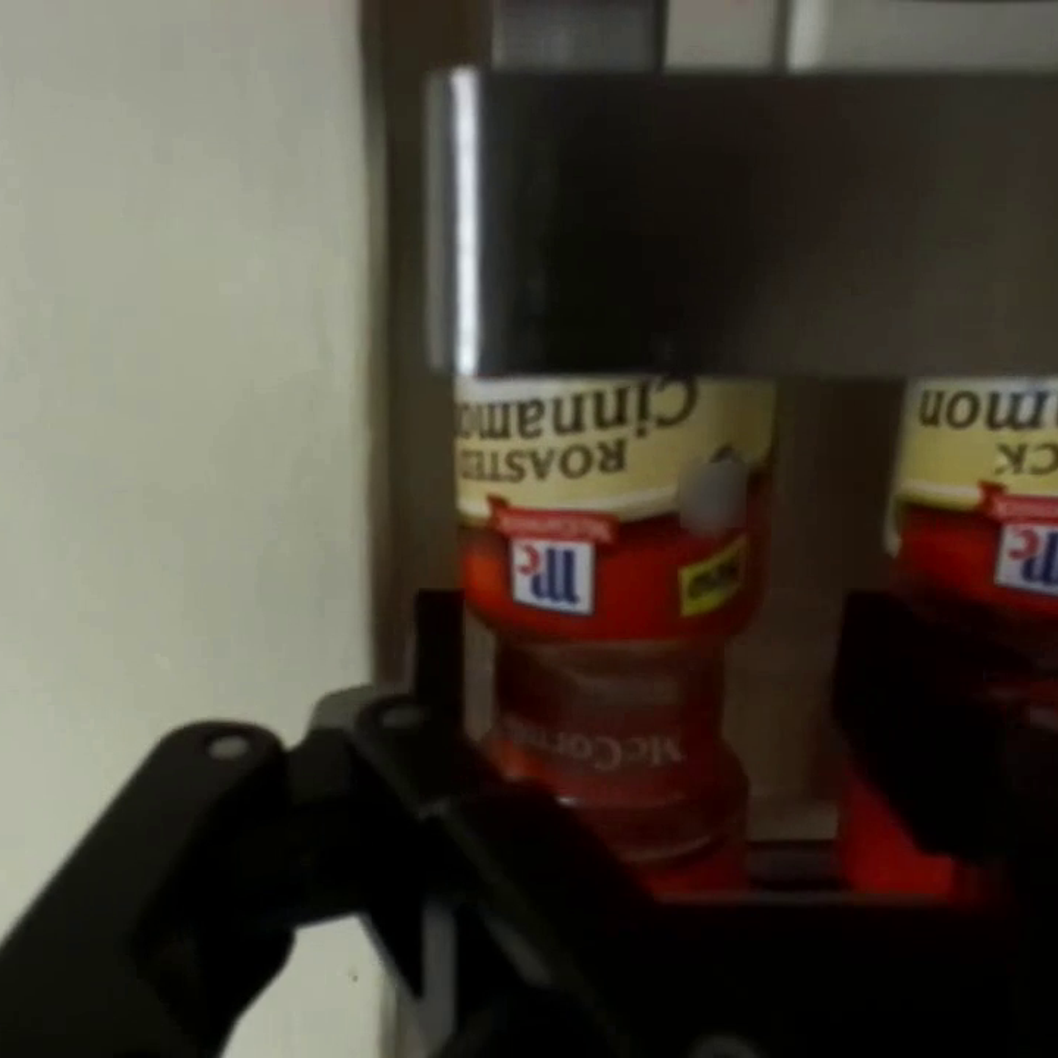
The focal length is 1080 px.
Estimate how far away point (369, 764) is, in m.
0.116
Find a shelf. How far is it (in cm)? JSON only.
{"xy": [885, 219], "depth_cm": 8.9}
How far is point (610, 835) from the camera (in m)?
0.153
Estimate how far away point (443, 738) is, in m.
0.119
